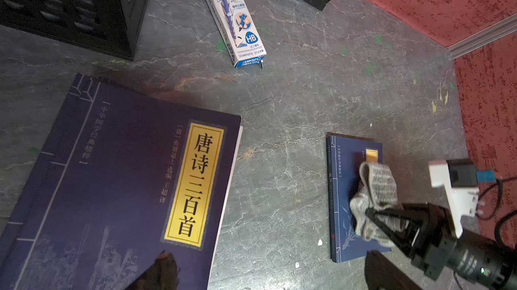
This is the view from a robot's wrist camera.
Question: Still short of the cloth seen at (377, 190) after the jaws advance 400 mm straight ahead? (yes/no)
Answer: no

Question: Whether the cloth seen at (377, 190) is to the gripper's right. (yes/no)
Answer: yes

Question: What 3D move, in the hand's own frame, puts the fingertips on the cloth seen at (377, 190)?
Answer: 171 mm right, 102 mm down and 188 mm forward

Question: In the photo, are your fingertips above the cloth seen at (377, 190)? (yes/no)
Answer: no

